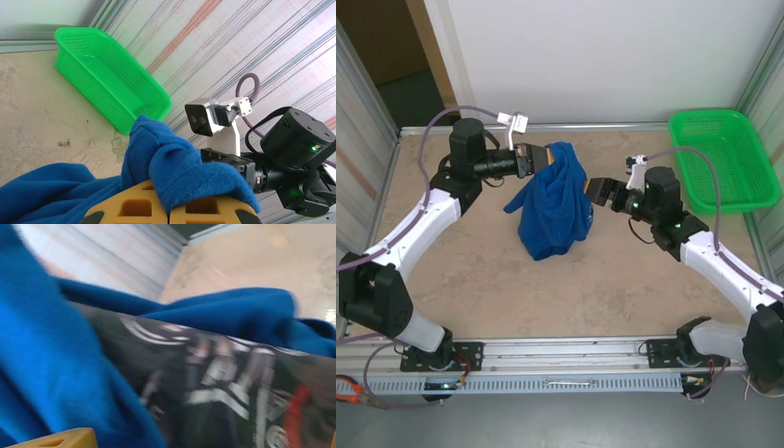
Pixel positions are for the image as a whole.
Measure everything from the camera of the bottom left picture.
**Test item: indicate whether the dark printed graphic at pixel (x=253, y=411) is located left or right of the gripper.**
Right

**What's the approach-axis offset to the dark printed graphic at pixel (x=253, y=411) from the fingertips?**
1.3 in

